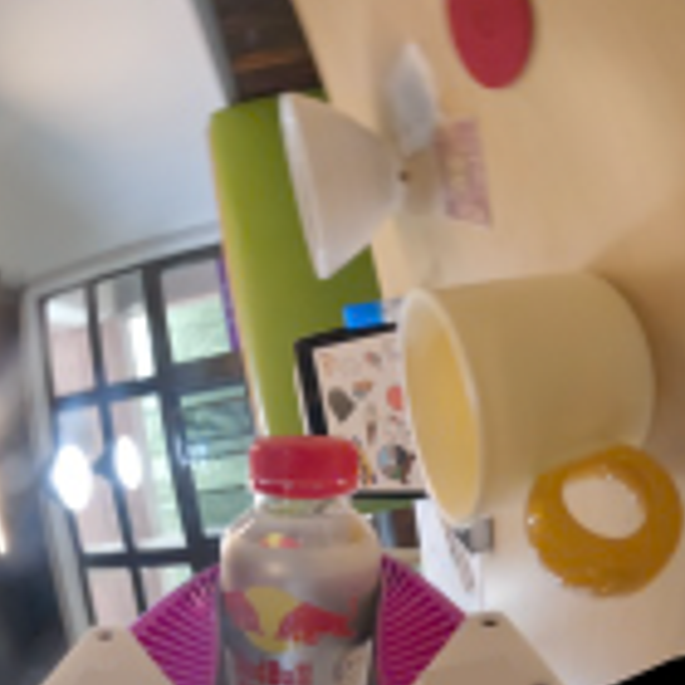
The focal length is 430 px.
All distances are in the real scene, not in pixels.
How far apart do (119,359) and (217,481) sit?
1198 mm

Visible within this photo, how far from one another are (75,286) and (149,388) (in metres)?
1.099

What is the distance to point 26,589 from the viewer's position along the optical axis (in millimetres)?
2088

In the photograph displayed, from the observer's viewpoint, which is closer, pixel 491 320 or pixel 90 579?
pixel 491 320

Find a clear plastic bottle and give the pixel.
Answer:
[300,623]

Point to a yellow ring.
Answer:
[609, 521]

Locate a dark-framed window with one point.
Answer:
(129,398)

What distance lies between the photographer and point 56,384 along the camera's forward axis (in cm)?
287.0

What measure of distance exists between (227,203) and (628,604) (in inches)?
49.44

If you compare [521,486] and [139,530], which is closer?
[521,486]

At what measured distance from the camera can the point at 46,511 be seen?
251.1 cm

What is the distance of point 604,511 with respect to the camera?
0.540 feet

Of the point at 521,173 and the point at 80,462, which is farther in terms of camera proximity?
the point at 80,462

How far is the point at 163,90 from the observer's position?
1355 millimetres

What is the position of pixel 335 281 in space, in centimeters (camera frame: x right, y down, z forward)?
(-1.8, -16.7, 115.7)

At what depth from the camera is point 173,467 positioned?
2835 mm

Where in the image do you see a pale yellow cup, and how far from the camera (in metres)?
(521,379), 0.119 metres

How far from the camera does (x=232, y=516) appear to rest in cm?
278.7

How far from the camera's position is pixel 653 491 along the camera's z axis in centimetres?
9.7

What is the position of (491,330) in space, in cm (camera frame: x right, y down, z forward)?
(4.6, -0.5, 12.6)

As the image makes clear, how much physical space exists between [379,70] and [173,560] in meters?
3.239

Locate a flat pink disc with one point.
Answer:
[486,17]

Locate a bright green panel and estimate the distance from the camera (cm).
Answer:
(256,232), 116.7 cm
